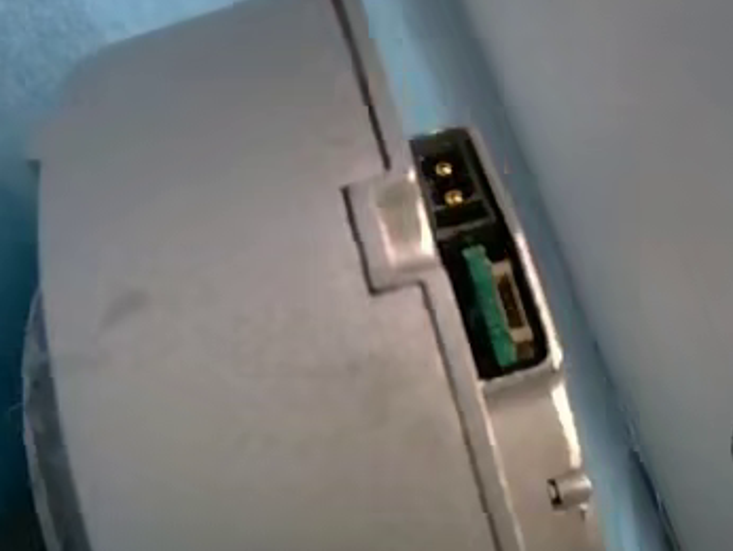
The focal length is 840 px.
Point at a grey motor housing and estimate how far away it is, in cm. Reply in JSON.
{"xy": [318, 522], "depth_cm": 6.1}
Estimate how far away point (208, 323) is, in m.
0.06
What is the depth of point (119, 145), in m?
0.07
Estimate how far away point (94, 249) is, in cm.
6.8
